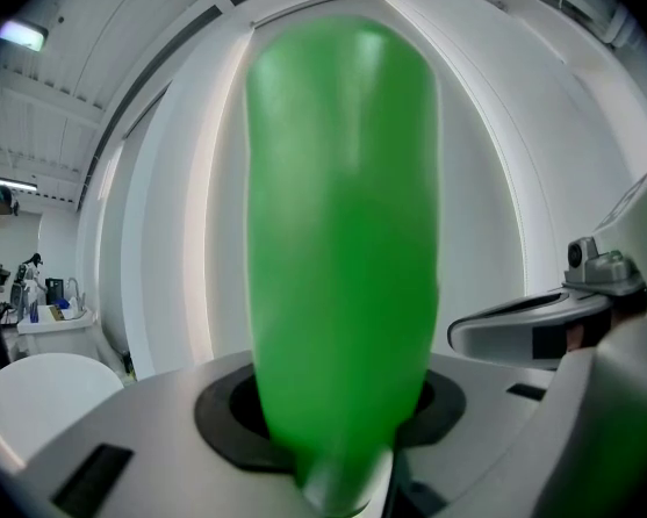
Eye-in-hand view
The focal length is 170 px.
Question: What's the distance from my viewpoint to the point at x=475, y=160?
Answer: Approx. 25.0 centimeters

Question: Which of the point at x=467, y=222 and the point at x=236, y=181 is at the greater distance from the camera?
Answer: The point at x=236, y=181

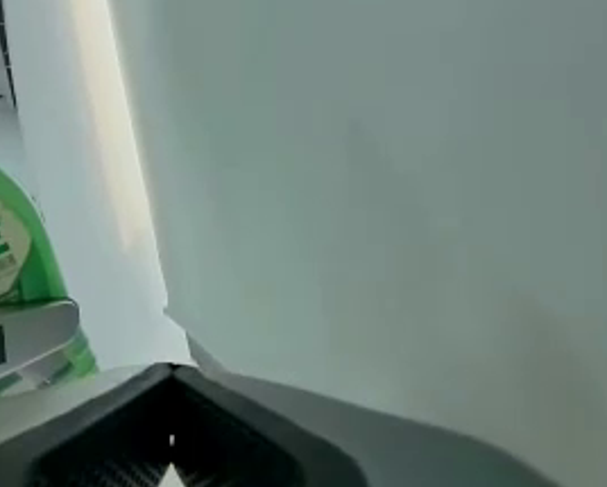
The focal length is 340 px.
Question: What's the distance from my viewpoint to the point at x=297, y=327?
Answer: Approx. 30.5 centimeters

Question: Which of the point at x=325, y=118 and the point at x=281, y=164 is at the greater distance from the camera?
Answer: The point at x=281, y=164

